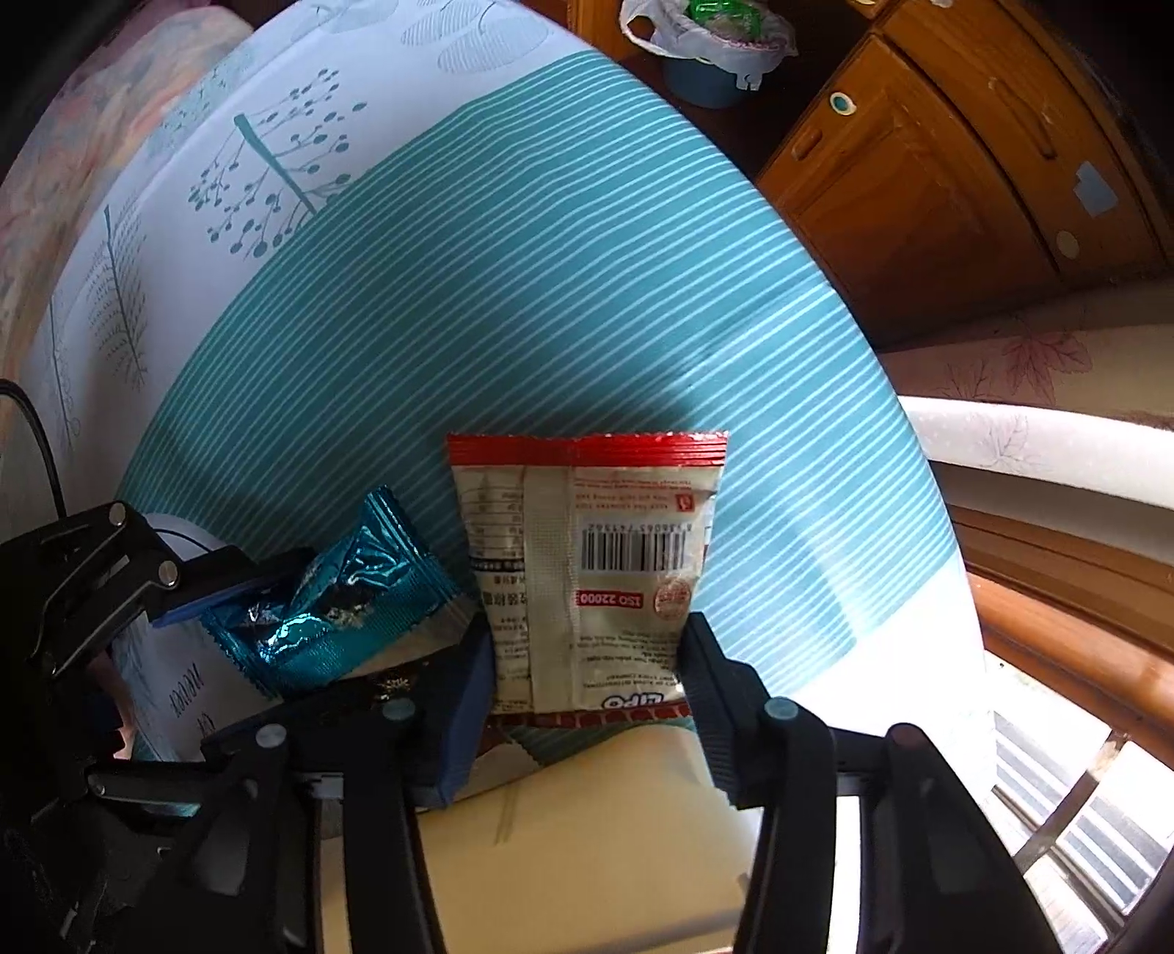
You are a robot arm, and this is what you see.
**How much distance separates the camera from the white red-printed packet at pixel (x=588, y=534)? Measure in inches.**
4.2

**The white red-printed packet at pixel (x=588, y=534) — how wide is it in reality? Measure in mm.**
56

